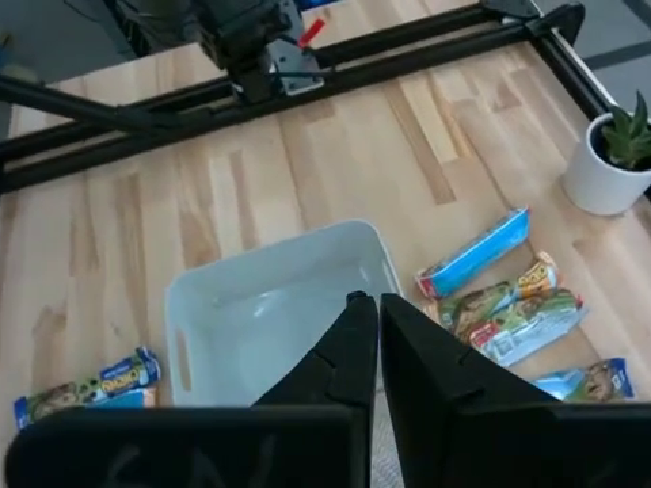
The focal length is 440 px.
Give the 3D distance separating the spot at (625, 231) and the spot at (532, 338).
6.3 inches
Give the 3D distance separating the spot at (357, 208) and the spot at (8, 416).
16.0 inches
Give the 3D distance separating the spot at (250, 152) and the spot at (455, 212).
10.2 inches
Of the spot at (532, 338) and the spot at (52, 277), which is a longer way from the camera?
the spot at (52, 277)
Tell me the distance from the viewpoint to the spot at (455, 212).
18.5 inches
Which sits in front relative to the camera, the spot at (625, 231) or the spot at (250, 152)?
the spot at (625, 231)
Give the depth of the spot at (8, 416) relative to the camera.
17.4 inches
